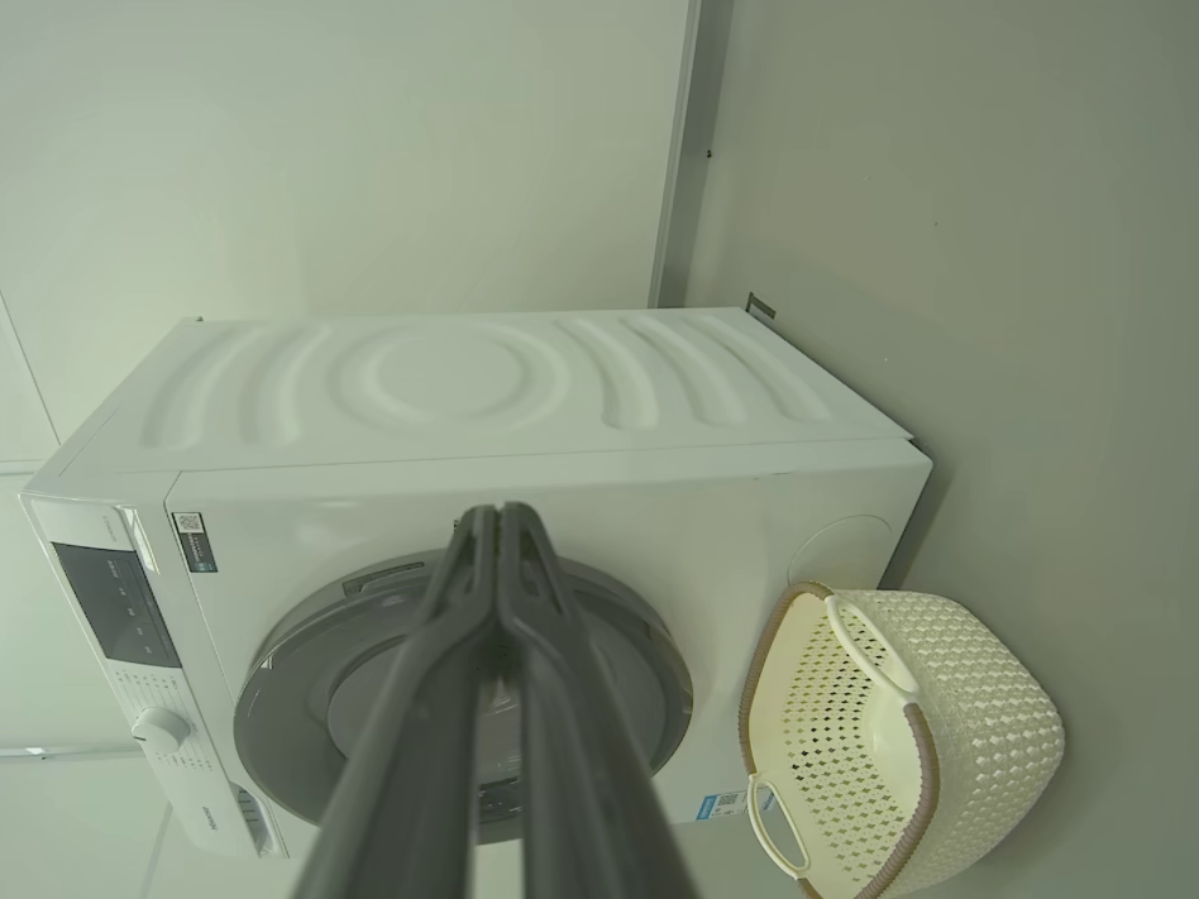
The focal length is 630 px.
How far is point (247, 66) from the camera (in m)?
0.92
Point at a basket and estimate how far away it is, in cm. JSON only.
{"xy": [975, 697], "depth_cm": 46.7}
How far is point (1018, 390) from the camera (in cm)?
51.5
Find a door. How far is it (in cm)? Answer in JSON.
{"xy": [305, 660], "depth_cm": 57.8}
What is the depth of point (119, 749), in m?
1.50
